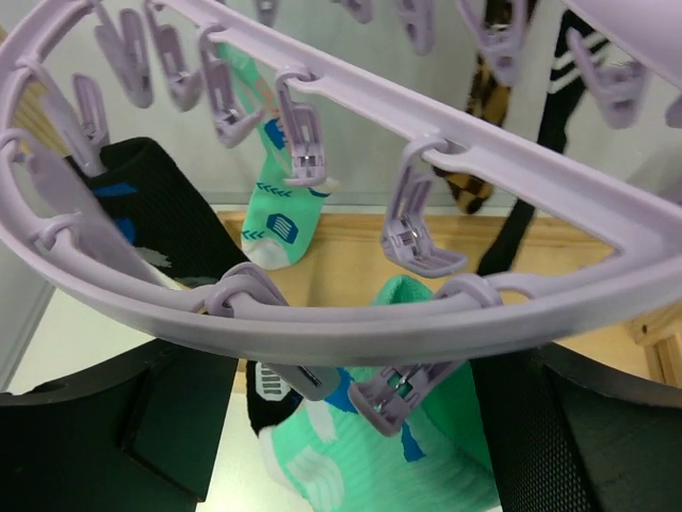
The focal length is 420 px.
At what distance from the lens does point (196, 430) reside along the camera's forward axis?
0.108m

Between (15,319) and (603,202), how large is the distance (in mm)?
796

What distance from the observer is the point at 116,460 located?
73 mm

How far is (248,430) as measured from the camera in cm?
48.9

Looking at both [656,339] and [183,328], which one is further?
[656,339]

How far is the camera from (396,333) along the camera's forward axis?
0.275ft

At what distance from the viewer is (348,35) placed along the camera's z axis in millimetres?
435

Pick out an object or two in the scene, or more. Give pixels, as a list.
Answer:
- mint sock (426, 460)
- peg (410, 389)

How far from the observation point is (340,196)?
0.641 meters

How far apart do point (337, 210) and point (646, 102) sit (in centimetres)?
38.0

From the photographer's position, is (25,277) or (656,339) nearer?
(656,339)

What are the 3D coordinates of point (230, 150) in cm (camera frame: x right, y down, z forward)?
(-16.8, -15.4, 60.4)

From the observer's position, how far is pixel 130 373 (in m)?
0.083

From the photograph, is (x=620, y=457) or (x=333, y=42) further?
(x=333, y=42)

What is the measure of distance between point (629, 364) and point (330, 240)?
39.1cm

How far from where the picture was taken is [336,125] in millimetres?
531

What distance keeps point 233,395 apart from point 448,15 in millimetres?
483

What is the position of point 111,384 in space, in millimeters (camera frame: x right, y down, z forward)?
(-43, 23, 76)
